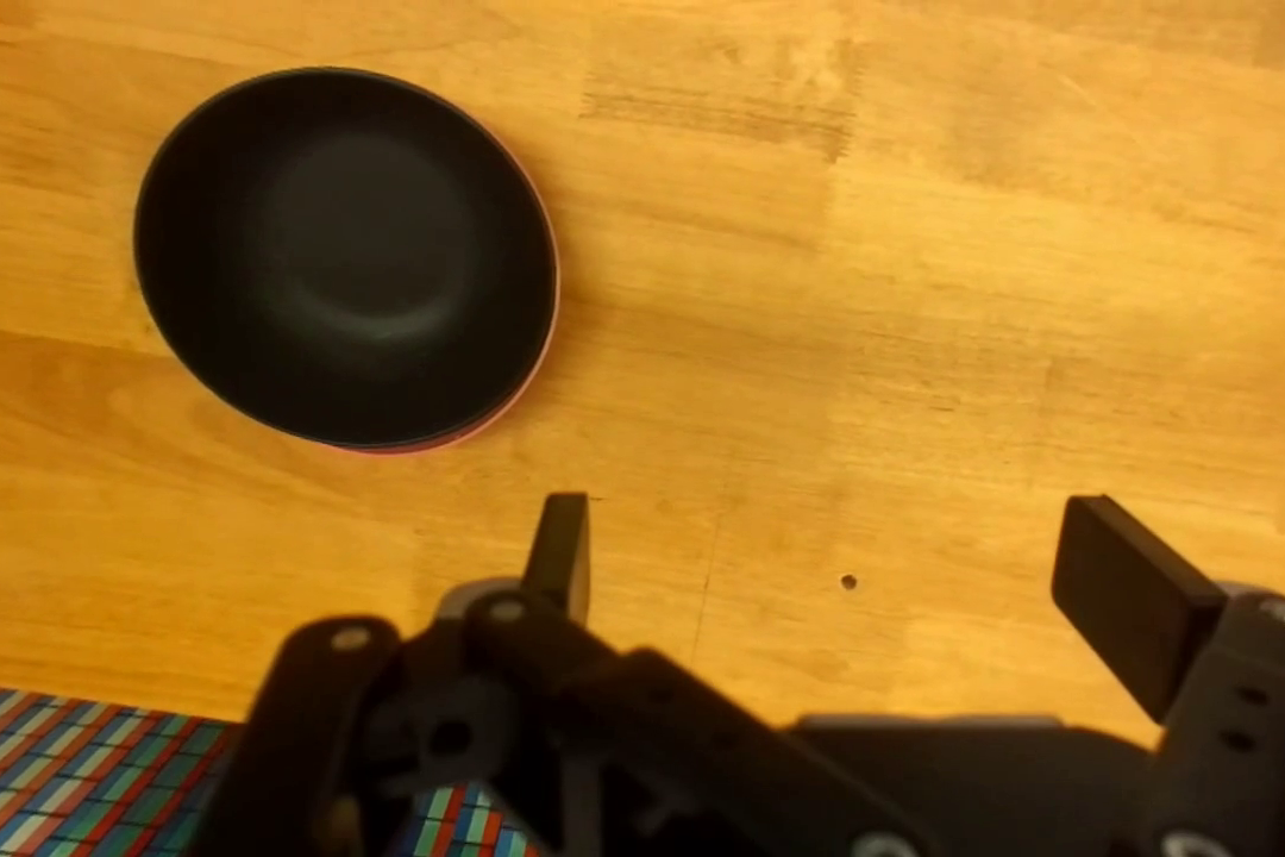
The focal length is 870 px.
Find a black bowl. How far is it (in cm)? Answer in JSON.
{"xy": [353, 237], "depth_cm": 44.7}
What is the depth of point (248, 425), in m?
0.484
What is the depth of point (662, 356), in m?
0.470
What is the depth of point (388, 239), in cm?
44.8
